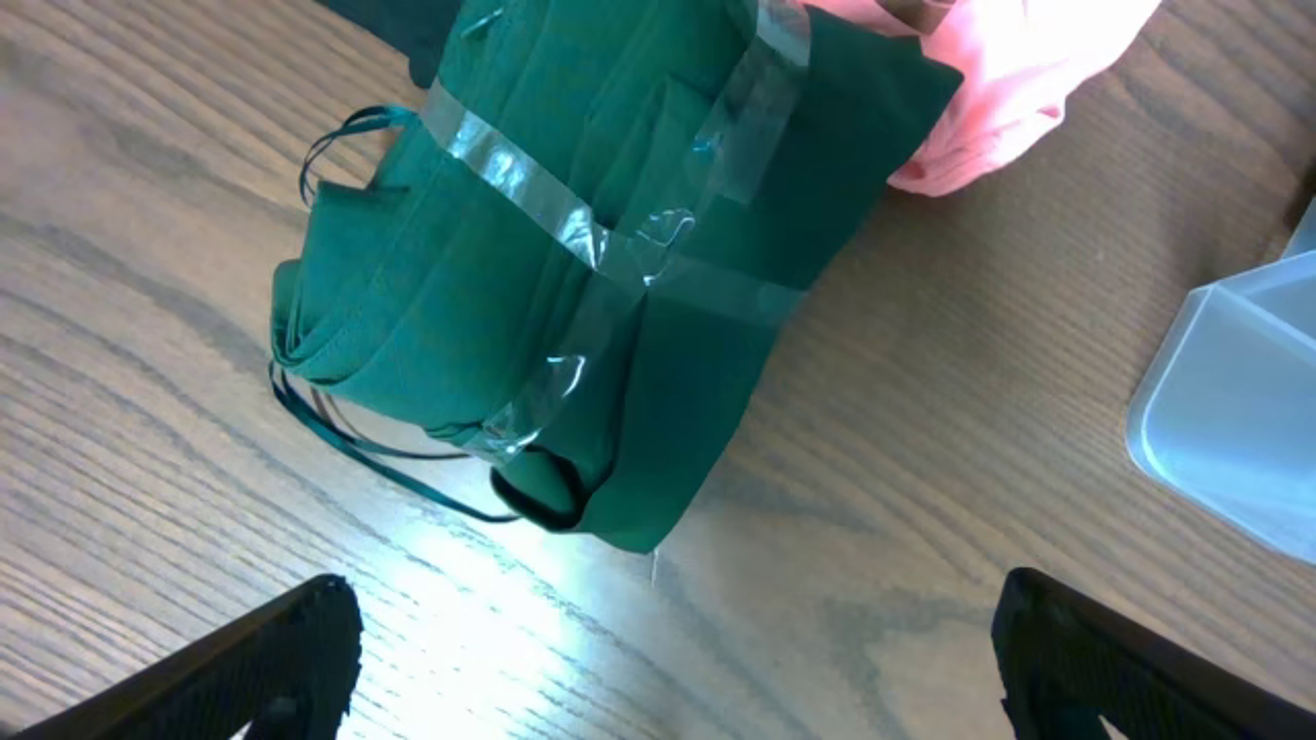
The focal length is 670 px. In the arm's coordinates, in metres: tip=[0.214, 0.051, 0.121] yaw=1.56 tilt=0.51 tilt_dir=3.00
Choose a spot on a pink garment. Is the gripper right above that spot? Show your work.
Pink garment: pixel (1025, 48)
Where the gripper would land: (635, 503)
Error right in the image ≈ 0.122 m
Error up in the image ≈ 0.144 m
Image right, in the arm's axes = (cos(yaw), sin(yaw)) = (cos(1.56), sin(1.56)) = (0.011, 1.000)
Image up, in the arm's axes = (-sin(yaw), cos(yaw)) = (-1.000, 0.011)
Move = error right × image right + error up × image up = 0.122 × (0.011, 1.000) + 0.144 × (-1.000, 0.011) = (-0.143, 0.124) m
Goal = tip + move = (0.214, 0.051) + (-0.143, 0.124) = (0.071, 0.175) m
Length of the move = √((-0.143)² + 0.124²) = 0.189 m
Lined up (within 0.02 m)? 0.189 ≥ 0.02, so no
